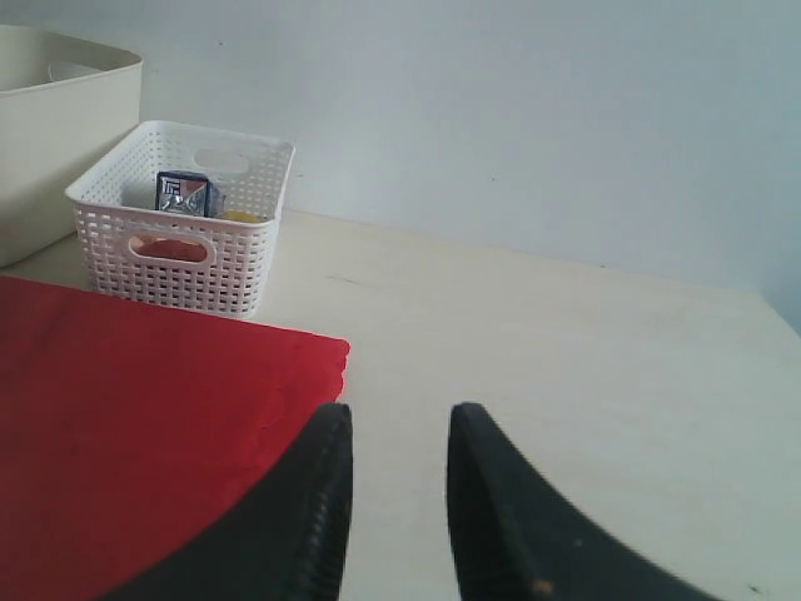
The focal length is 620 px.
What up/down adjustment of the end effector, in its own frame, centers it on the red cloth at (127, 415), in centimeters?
Move 13.5 centimeters down.
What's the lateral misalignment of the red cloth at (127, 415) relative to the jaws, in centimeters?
For the red cloth at (127, 415): 16.2 centimeters left.
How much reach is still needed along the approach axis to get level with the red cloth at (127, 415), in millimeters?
222 millimeters more.
